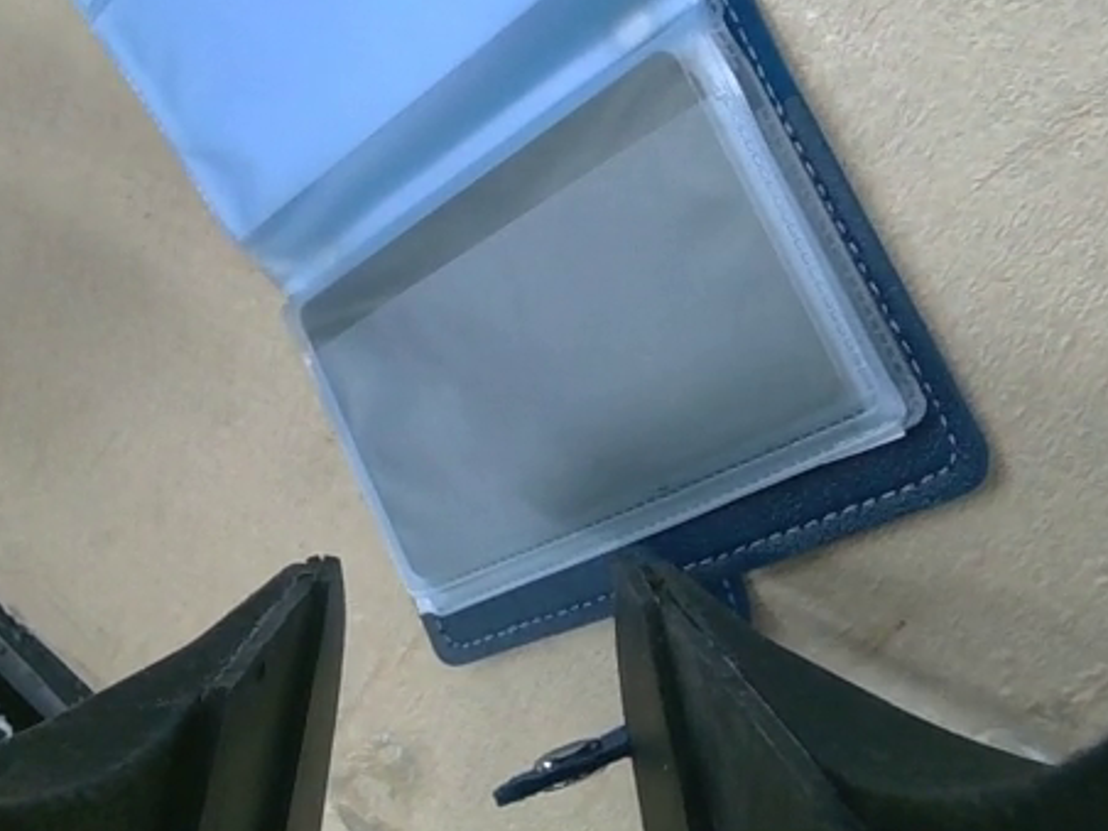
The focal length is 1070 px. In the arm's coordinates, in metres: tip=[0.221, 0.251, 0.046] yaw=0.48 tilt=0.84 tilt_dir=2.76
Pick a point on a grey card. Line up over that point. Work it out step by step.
Grey card: at (591, 334)
Where the gripper would land: (576, 487)
Offset right in the picture ≈ 0.002 m
Offset up in the picture ≈ 0.025 m
Picture right, in the arm's axes = (cos(yaw), sin(yaw)) = (cos(0.48), sin(0.48)) = (0.887, 0.462)
Picture up, in the arm's axes = (-sin(yaw), cos(yaw)) = (-0.462, 0.887)
Move = offset right * picture right + offset up * picture up = 0.002 * (0.887, 0.462) + 0.025 * (-0.462, 0.887) = (-0.010, 0.023) m
New position = tip + move = (0.221, 0.251) + (-0.010, 0.023) = (0.211, 0.274) m
Length of the move = sqrt((-0.010)^2 + 0.023^2) = 0.025 m
Lined up to begin with (within 0.02 m)? 0.025 >= 0.02, so no
